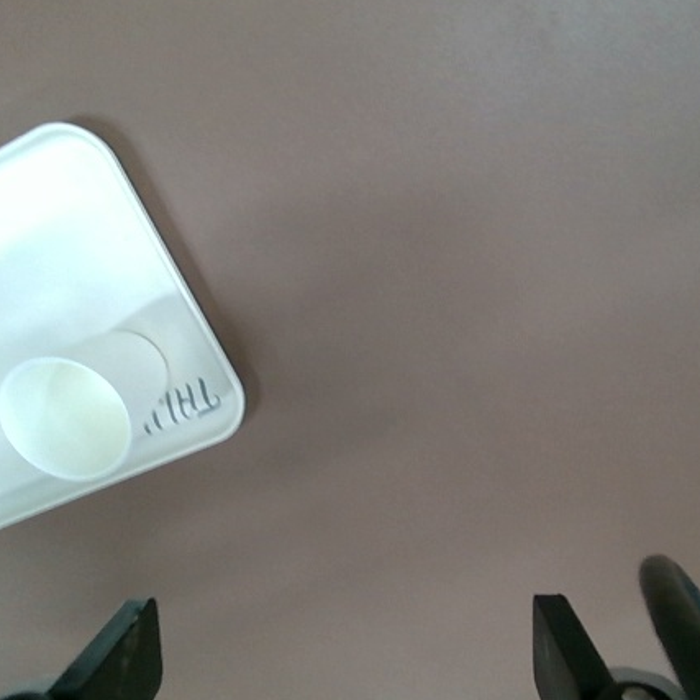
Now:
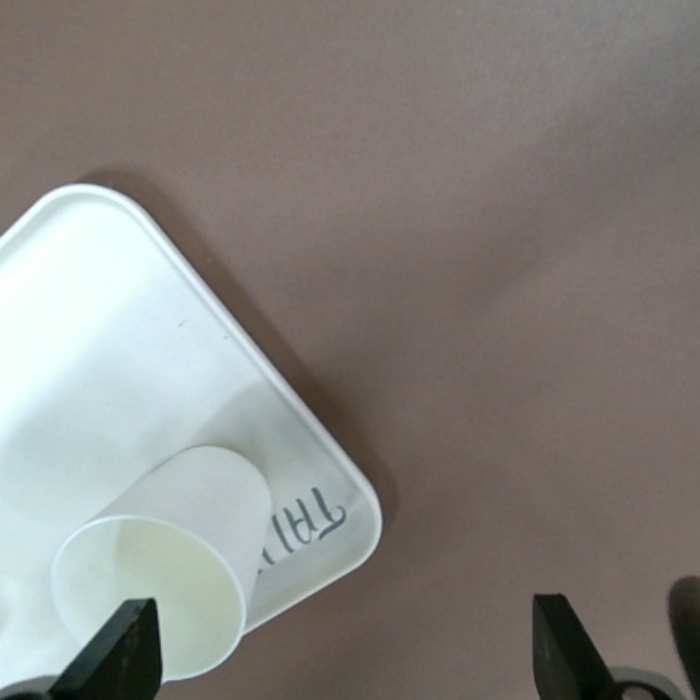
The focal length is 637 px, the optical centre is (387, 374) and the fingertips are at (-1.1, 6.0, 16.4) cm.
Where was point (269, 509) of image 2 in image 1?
[165, 386]
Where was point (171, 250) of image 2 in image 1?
[127, 186]
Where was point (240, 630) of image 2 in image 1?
[121, 456]
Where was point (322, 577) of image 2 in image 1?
[192, 443]
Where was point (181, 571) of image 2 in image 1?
[91, 408]
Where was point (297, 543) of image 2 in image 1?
[181, 416]
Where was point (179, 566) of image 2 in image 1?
[91, 405]
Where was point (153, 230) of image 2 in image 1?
[117, 169]
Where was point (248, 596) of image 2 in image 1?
[134, 438]
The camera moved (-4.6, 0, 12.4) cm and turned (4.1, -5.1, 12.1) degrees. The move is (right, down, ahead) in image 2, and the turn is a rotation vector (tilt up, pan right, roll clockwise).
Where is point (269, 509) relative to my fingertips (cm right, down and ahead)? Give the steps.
Match in image 1: (165, 386)
Lens distortion: small
Corrected for the turn = (165, 386) rotated by (-4.1, 5.1, -12.1) degrees = (237, 470)
Shift in y = 470 - 509 = -39 px
Pixels from centre = 470 - 374 = 96 px
Depth = (focal length * move down - pixels from centre * move ahead) / shift = (637 * 0 - 96 * 12.4) / (-39) = (0 - 1190.4) / (-39) = -1190.4 / (-39) = 30.5 cm
Right of the camera = (x - centre x) * depth / focal length = (269 - 387) * 30.5 / 637 = -5.6 cm
Down from the camera = (y - centre y) * depth / focal length = (509 - 374) * 30.5 / 637 = 6.5 cm
Offset = (right, down, depth) - fingertips = (-5.6, 6.5, 30.5) - (-1.1, 6.0, 16.4) = (-4.5, 0.5, 14.1) cm
Between the fingers? no
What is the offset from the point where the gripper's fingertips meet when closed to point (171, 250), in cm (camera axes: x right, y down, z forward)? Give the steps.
Match in image 1: (127, 186)
Lens distortion: small
Corrected for the turn = (127, 186) rotated by (-4.1, 5.1, -12.1) degrees = (167, 289)
Shift in y = 289 - 250 = 39 px
Pixels from centre = 289 - 374 = -85 px
Depth = (focal length * move down - pixels from centre * move ahead) / shift = (637 * 0 - (-85) * 12.4) / 39 = (0 - (-1054)) / 39 = 1054 / 39 = 27.0 cm
Right of the camera = (x - centre x) * depth / focal length = (171 - 387) * 27.0 / 637 = -9.2 cm
Down from the camera = (y - centre y) * depth / focal length = (250 - 374) * 27.0 / 637 = -5.3 cm
Offset = (right, down, depth) - fingertips = (-9.2, -5.3, 27.0) - (-1.1, 6.0, 16.4) = (-8.1, -11.3, 10.6) cm
Between the fingers? no
